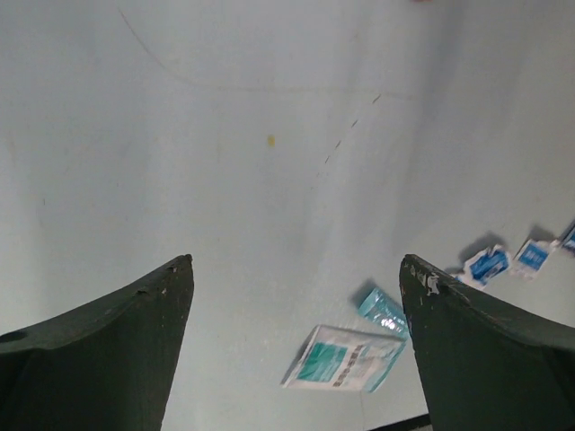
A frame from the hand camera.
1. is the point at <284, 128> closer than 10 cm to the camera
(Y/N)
N
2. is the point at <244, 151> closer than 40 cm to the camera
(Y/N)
Y
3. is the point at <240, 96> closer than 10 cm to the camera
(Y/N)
N
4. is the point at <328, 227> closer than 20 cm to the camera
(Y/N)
N
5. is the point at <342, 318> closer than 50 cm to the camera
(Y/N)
Y
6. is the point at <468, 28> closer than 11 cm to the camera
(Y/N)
N
